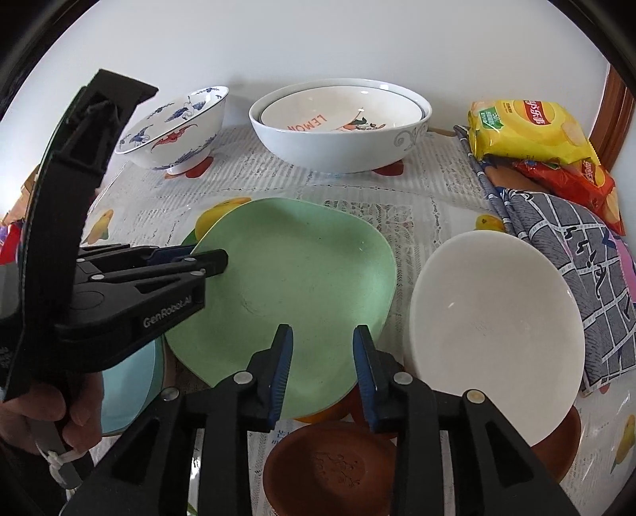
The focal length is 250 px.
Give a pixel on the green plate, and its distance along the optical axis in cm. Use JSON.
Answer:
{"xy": [302, 286], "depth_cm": 17.5}

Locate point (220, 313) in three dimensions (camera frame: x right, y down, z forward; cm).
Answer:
(-7.3, 3.0, 16.1)

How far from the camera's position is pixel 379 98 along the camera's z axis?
0.257 meters

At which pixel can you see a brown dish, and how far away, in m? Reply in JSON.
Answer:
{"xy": [330, 468], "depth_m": 0.108}

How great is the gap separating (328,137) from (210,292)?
0.479ft

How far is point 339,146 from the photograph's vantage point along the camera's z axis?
6.95 inches

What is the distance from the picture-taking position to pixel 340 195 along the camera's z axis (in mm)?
214

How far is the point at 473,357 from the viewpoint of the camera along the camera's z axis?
5.45 inches

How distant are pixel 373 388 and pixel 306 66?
0.390 m

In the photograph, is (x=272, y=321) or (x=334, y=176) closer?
(x=272, y=321)

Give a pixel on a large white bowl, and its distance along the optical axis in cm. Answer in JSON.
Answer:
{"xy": [342, 147], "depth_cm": 17.8}

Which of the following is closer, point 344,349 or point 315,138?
point 344,349

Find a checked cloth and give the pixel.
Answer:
(565, 254)

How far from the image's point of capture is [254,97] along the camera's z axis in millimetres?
309

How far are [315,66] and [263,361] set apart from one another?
0.376 m

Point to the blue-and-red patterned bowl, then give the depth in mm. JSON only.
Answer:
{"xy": [179, 135], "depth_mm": 210}

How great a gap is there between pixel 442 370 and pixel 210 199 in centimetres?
26.5

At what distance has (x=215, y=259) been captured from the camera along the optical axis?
0.535 feet

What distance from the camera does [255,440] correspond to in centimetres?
12.3

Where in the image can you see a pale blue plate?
(131, 381)

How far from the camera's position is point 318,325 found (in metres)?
0.160

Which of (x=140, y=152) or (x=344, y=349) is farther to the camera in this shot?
(x=140, y=152)

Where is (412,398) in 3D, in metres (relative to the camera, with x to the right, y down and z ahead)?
(0.029, 0.041, 0.067)
